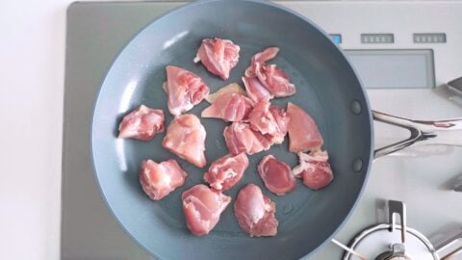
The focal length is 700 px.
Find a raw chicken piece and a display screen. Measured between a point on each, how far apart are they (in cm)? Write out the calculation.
Raw chicken piece: at (187, 139), depth ≈ 68.5 cm
Display screen: at (394, 67), depth ≈ 71.6 cm
Offset across the image ≈ 22.1 cm
Depth offset = 71.6 − 68.5 = 3.1 cm
Straight-line distance = √(offset across the image² + depth offset²) = √(22.1² + 3.1²) = 22.3 cm
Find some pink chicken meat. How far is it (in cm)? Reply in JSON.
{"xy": [267, 77], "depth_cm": 69.9}
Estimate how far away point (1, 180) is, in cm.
72.8
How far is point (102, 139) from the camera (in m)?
0.681
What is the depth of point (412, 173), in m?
0.701
